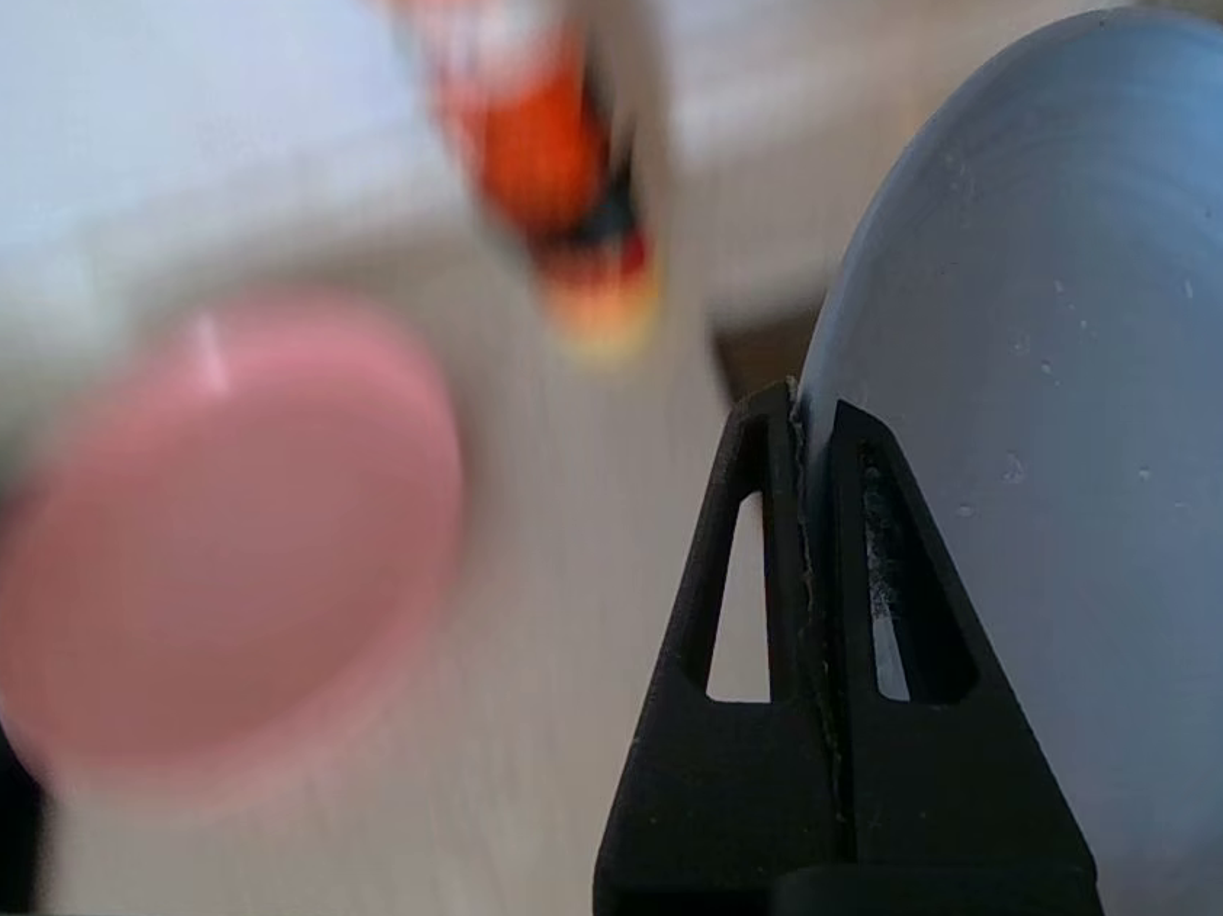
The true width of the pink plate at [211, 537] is 22 cm.
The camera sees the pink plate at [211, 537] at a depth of 41 cm.
